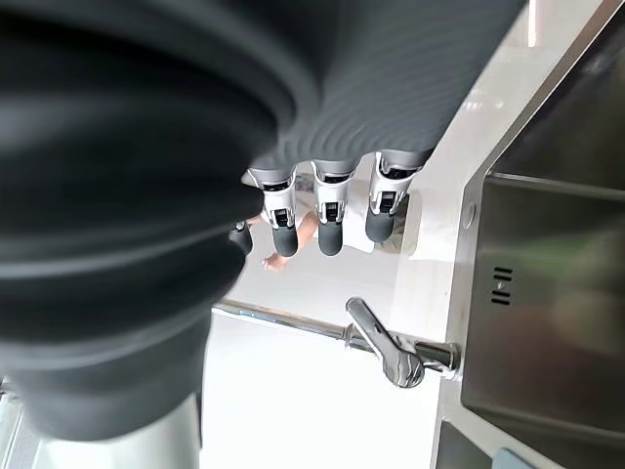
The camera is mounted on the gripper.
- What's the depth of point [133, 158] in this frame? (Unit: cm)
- 4.9 cm
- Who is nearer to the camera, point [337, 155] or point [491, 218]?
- point [337, 155]
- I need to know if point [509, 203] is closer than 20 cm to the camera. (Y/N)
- N
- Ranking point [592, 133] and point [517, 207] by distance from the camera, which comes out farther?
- point [517, 207]
